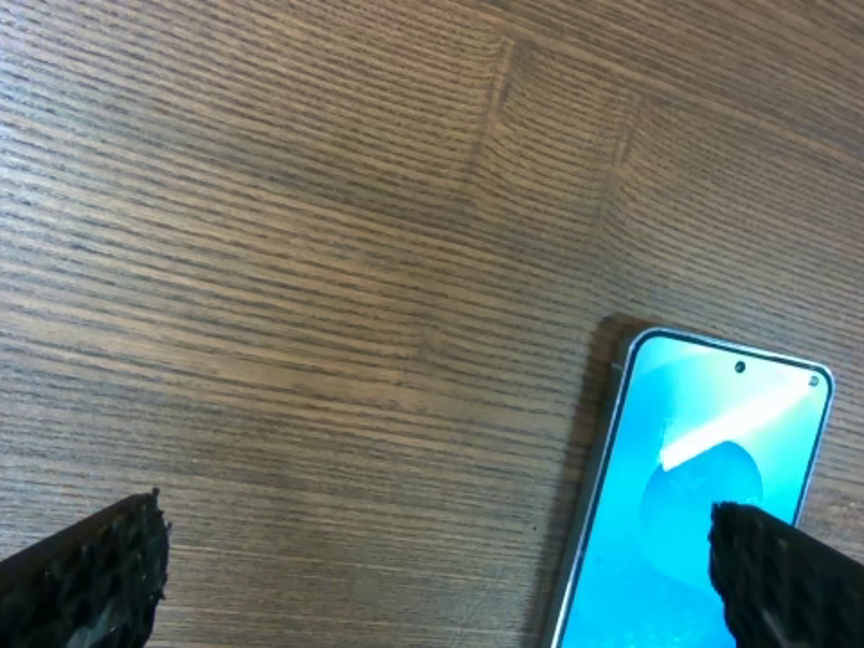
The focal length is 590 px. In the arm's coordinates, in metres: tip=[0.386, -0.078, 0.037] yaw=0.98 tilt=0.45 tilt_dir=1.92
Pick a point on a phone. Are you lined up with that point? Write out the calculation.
Phone: pixel (713, 416)
Going straight down, the gripper lands at: (389, 444)
Error right in the image ≈ 0.088 m
Error up in the image ≈ 0.004 m
Image right, in the arm's axes = (cos(yaw), sin(yaw)) = (cos(0.98), sin(0.98)) = (0.557, 0.830)
Image up, in the arm's axes = (-sin(yaw), cos(yaw)) = (-0.830, 0.557)
Move = error right * image right + error up * image up = 0.088 * (0.557, 0.830) + 0.004 * (-0.830, 0.557) = (0.046, 0.075) m
Target = tip + move = (0.386, -0.078) + (0.046, 0.075) = (0.432, -0.003) m
Distance to move = sqrt(0.046^2 + 0.075^2) = 0.088 m
Lined up (within 0.02 m)? 0.088 >= 0.02, so no
